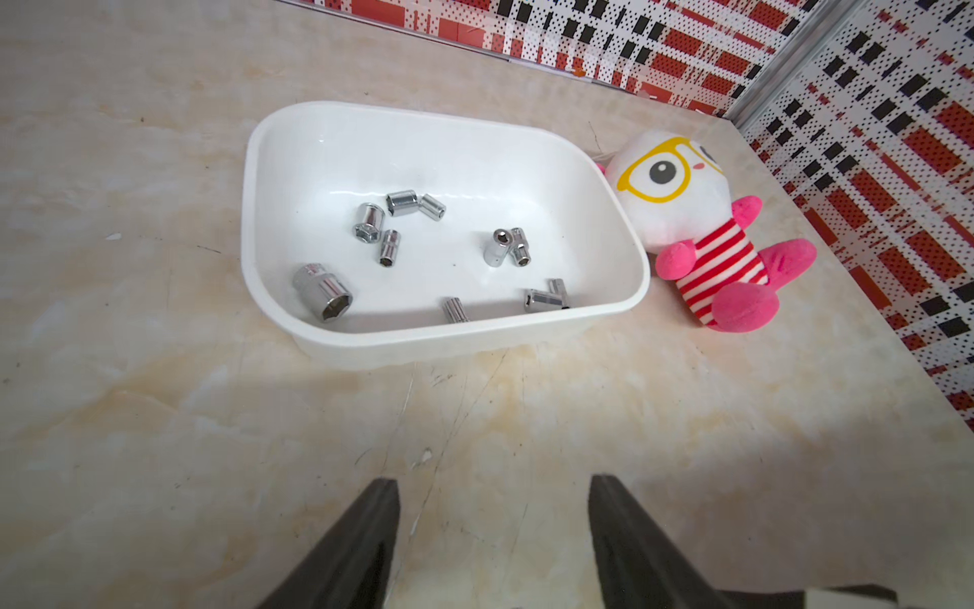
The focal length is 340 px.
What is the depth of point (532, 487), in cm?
21.0
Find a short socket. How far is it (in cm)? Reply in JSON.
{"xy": [326, 297], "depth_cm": 20.3}
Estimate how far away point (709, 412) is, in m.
0.28
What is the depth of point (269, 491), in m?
0.17
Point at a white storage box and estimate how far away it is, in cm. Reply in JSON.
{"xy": [329, 153], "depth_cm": 24.2}
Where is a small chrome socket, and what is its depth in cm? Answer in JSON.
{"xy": [495, 252], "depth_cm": 27.1}
